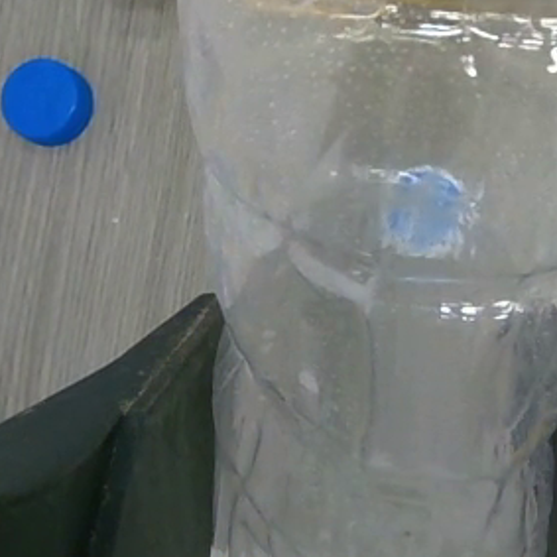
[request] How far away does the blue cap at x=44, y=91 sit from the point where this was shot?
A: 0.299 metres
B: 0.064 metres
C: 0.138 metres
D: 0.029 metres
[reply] A
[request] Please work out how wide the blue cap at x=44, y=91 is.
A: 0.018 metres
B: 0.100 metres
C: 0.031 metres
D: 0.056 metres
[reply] C
